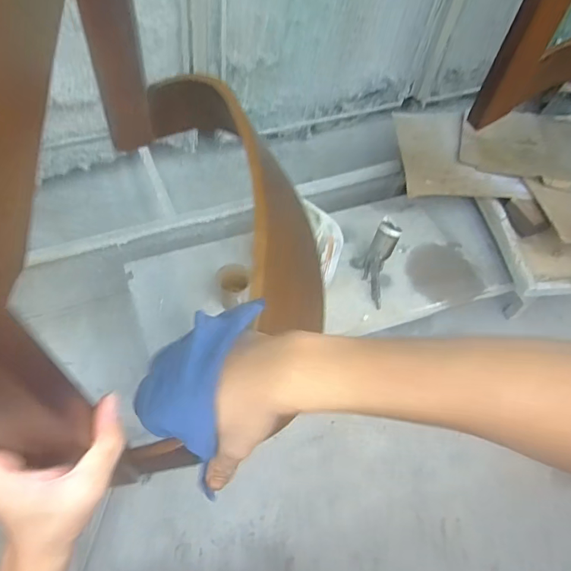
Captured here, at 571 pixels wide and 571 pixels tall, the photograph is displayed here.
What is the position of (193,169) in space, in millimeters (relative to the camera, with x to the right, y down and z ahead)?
(-449, -521, 2110)

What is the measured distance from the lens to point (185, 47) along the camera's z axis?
1.73 metres

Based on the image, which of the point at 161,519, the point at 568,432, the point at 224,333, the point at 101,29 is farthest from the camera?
the point at 161,519

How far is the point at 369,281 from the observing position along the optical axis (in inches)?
60.51

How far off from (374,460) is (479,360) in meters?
1.44

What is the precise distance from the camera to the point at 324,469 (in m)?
1.50

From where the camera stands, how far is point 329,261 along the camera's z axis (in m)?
1.30

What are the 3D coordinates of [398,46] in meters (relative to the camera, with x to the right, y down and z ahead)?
(0.471, -1.020, 2.165)

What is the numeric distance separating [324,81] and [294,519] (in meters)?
1.82

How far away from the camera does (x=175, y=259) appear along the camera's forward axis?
149.6 centimetres

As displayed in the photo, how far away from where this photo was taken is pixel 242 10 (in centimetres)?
174.3

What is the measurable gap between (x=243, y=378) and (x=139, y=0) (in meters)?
1.67

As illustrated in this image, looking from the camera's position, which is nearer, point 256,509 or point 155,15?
point 256,509

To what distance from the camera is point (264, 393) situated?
0.29 metres

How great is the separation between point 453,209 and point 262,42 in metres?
0.98

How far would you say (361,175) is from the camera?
73.73 inches

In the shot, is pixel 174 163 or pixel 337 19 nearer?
pixel 337 19

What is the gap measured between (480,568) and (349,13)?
2.11 meters

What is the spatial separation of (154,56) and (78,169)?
580 mm

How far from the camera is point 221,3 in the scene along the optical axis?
1694mm

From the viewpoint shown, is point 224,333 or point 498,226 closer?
point 224,333

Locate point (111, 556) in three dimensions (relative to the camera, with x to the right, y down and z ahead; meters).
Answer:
(-0.572, 0.892, 1.258)

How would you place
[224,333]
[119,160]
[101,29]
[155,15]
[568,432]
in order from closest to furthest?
[568,432], [224,333], [101,29], [155,15], [119,160]
